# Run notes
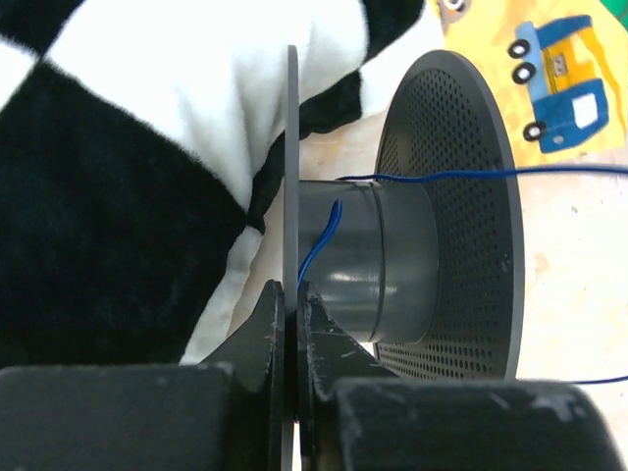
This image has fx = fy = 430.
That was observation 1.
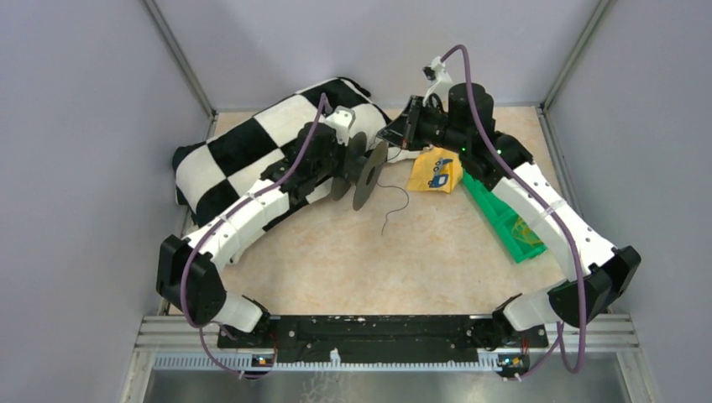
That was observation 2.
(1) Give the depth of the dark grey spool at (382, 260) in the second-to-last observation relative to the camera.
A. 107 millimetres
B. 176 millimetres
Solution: B. 176 millimetres
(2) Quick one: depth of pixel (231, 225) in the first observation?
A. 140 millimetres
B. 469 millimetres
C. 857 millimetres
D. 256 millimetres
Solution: D. 256 millimetres
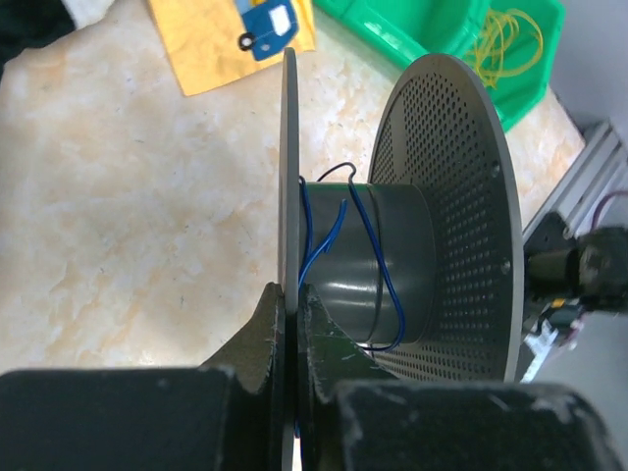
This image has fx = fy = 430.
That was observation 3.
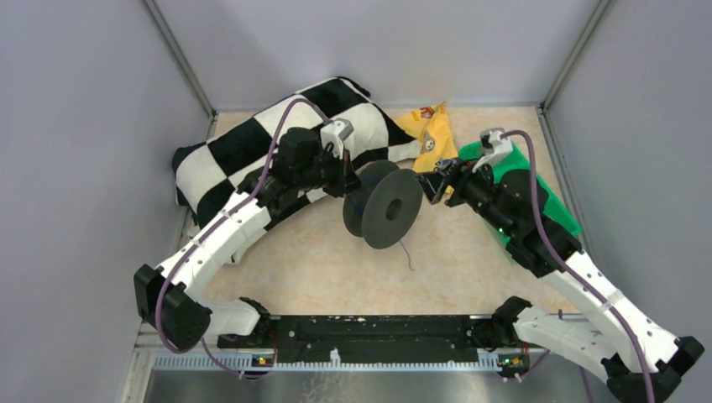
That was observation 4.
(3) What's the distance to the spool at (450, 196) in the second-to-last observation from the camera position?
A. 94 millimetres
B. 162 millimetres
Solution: B. 162 millimetres
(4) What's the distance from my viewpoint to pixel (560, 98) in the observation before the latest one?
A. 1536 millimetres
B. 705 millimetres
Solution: B. 705 millimetres
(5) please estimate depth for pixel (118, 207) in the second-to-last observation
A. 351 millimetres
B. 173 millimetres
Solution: A. 351 millimetres
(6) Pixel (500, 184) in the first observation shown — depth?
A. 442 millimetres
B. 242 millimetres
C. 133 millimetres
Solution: C. 133 millimetres
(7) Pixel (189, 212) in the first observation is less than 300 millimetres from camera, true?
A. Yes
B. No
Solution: A. Yes
